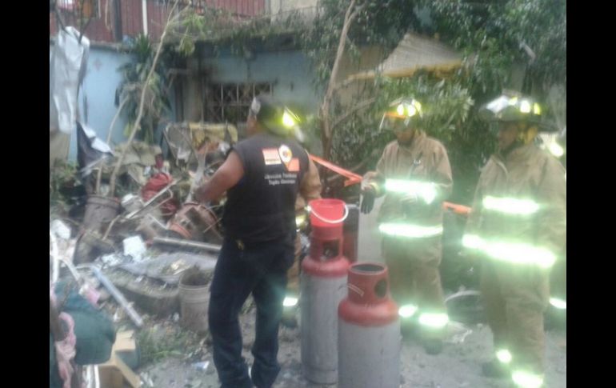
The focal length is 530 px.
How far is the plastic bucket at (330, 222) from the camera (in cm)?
381.8
